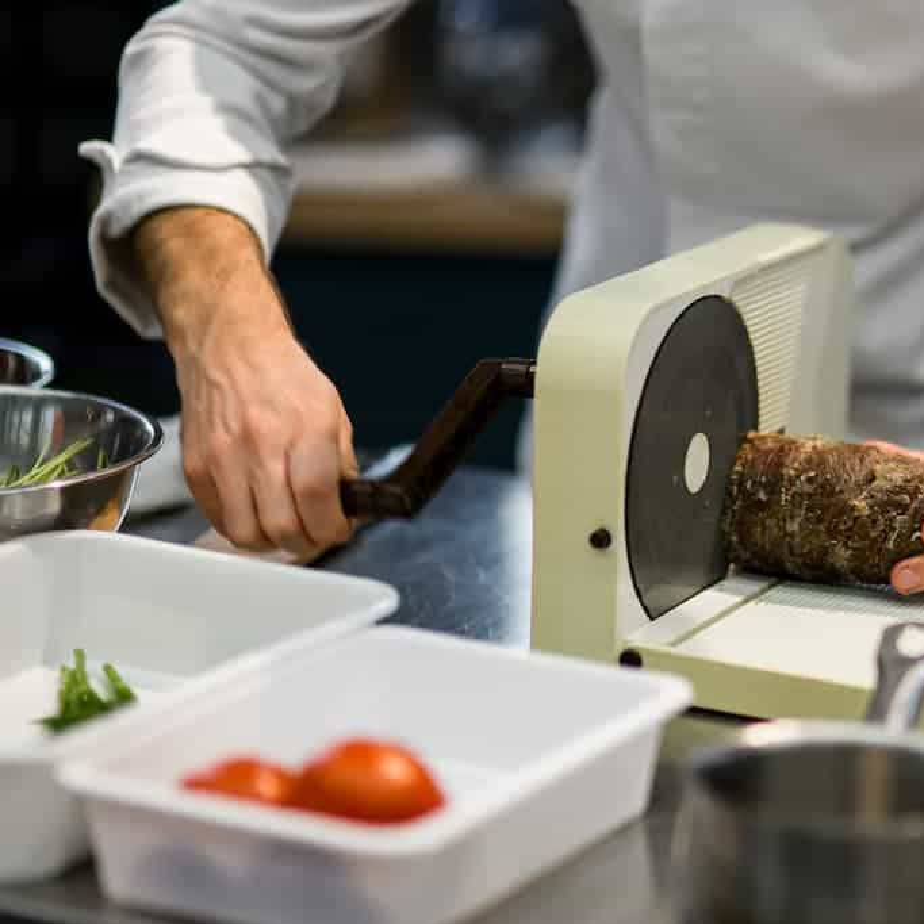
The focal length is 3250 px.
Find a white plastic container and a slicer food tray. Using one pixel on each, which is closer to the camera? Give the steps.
White plastic container: pixel (372, 877), depth ≈ 145.9 cm
Slicer food tray: pixel (846, 632), depth ≈ 180.5 cm
Compare the depths: 145.9 < 180.5
Answer: white plastic container
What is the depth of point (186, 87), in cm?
213.1
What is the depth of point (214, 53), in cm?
217.3
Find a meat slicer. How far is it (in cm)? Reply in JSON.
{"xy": [667, 495], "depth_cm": 180.7}
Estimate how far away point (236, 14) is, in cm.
217.6
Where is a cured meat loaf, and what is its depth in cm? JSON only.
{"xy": [827, 507], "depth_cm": 185.4}
